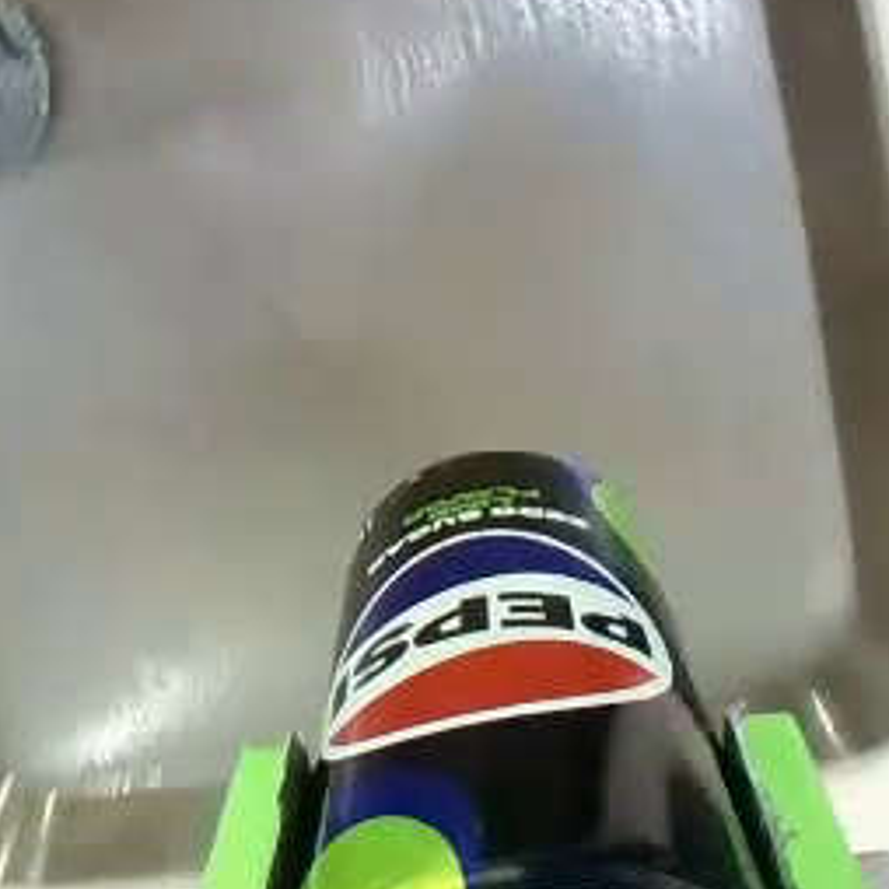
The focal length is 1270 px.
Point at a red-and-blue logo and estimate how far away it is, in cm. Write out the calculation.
Position in the image: (495, 624)
Opposite edges: (340, 659), (636, 601)
Apparent size = sqrt((636 - 340)^2 + (659 - 601)^2) = 302 px
True size ≈ 3.8 cm
Depth = focal length * true size / apparent size = 1270 * 3.8 / 302 = 16.0 cm
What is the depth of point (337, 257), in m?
0.28
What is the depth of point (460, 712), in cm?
13.2
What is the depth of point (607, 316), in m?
0.29
